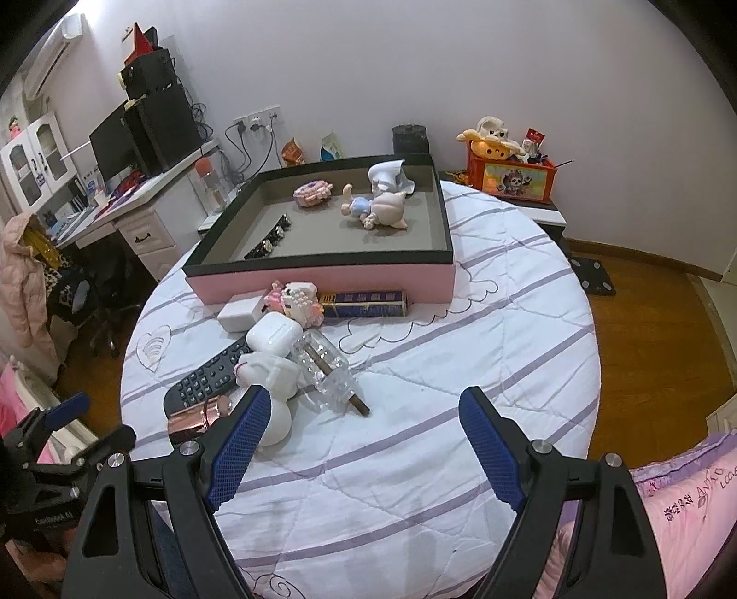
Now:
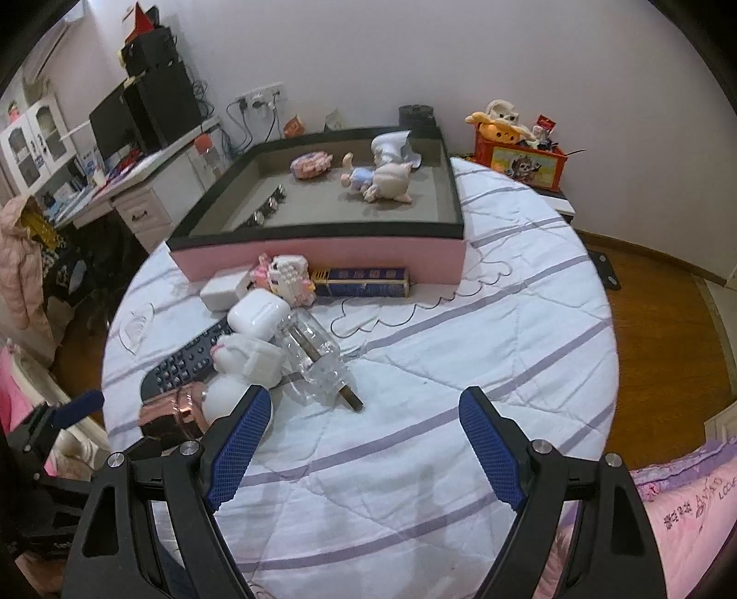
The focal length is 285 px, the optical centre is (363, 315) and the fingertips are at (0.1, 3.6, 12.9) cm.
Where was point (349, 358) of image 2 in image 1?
[356, 371]
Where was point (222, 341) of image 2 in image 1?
[244, 358]
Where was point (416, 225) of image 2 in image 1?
[411, 253]
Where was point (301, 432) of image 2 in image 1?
[316, 436]
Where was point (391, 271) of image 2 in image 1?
[390, 294]
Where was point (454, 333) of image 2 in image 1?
[447, 346]
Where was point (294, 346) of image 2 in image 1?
[308, 362]
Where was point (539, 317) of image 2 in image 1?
[523, 328]
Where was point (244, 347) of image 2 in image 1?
[266, 364]
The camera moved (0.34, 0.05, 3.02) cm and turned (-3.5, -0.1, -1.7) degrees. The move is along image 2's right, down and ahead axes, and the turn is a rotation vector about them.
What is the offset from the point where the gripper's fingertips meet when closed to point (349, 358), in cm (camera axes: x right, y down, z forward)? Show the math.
Same point in image 1: (356, 371)
Lens distortion: small
With the camera's turn undone = (356, 371) rotated by (3.5, 0.1, 1.7) degrees = (355, 353)
Disparity in x = 355 - 349 = 6 px, too small to triangulate
Estimated depth: about 19.8 cm
Right of the camera = (x - centre x) * depth / focal length = (349 - 363) * 19.8 / 285 = -1.0 cm
Down from the camera = (y - centre y) * depth / focal length = (358 - 315) * 19.8 / 285 = 3.0 cm
Offset = (right, down, depth) - fingertips = (-1.0, 3.0, 19.8) - (0.1, 3.6, 12.9) = (-1.1, -0.6, 6.9) cm
Would the fingertips close on that exact spot? no
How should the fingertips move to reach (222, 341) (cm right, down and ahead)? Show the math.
Same point in image 1: (244, 358)
Lens distortion: too large to triangulate
Estimated depth: about 16.9 cm
Right of the camera: about -9.2 cm
Down from the camera: about 1.6 cm
Offset = (right, down, depth) - fingertips = (-9.2, 1.6, 16.9) - (0.1, 3.6, 12.9) = (-9.3, -2.0, 4.0) cm
Would the fingertips close on that exact spot? no
